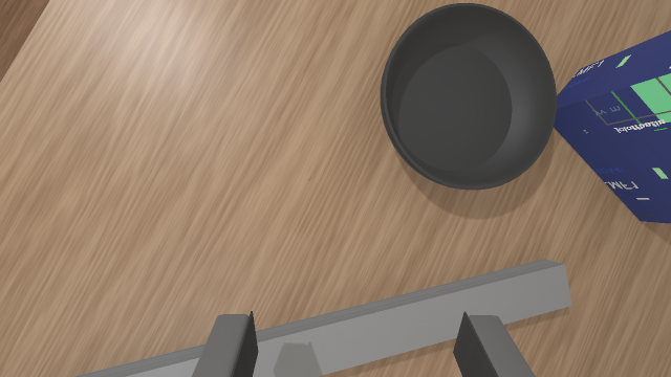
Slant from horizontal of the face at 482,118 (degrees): 0°
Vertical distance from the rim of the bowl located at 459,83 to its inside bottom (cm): 1.8 cm
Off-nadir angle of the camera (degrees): 8°
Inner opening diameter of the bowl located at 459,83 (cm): 8.6 cm
